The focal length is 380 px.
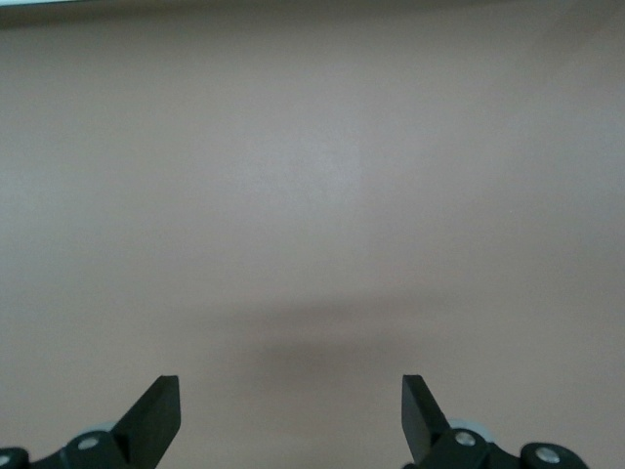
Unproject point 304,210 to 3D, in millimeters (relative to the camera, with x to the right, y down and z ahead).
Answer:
(-17, -42, 562)

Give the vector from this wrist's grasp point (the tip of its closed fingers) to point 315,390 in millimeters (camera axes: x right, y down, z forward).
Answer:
(11, 169, 412)

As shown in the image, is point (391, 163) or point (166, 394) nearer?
point (166, 394)

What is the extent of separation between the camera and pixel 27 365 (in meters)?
0.580

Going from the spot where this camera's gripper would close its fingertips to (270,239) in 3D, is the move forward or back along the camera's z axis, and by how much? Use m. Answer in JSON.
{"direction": "forward", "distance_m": 0.401}

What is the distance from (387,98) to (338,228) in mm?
201

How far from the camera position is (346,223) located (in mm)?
561

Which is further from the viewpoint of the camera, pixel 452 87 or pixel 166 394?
pixel 452 87

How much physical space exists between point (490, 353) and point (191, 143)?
1.789 feet

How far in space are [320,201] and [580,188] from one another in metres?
0.378

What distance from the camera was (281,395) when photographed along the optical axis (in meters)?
0.578

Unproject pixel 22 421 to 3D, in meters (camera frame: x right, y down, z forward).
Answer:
(-0.455, 0.284, 0.585)

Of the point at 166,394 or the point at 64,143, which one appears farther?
the point at 64,143

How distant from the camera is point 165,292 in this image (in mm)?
572

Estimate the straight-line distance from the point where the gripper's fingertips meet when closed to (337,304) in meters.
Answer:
0.408

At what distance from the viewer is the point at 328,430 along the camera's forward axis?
58.0cm

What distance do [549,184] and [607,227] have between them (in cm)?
10.6

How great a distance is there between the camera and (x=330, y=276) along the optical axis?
22.30 inches

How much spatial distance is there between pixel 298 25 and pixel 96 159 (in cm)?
35.9

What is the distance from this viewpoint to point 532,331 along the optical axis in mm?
560

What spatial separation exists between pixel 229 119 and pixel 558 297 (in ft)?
1.808

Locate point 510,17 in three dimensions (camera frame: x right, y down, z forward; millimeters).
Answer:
(277, -315, 533)

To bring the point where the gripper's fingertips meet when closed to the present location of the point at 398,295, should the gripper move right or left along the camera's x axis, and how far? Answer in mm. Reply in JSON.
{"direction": "right", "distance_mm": 135}

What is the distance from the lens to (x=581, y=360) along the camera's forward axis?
1.837 ft

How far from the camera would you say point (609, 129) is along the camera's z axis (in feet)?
1.768
